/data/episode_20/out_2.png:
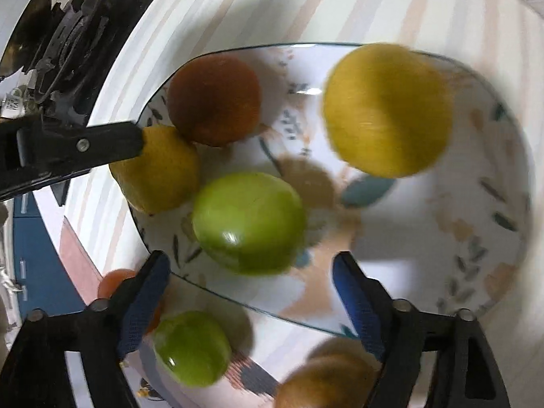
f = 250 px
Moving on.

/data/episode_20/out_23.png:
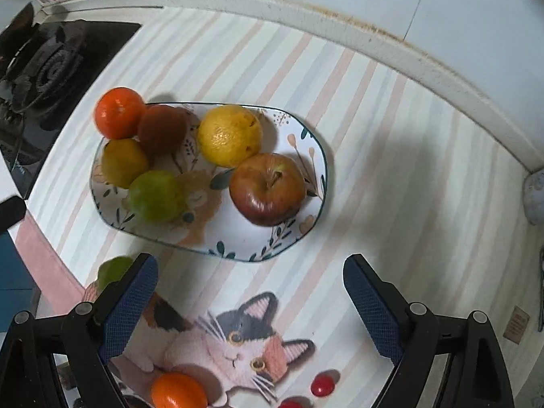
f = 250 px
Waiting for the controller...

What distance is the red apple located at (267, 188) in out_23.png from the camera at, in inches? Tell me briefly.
Looks like 7.7 in.
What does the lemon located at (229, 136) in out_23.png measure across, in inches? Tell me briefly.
Probably around 2.4 in.
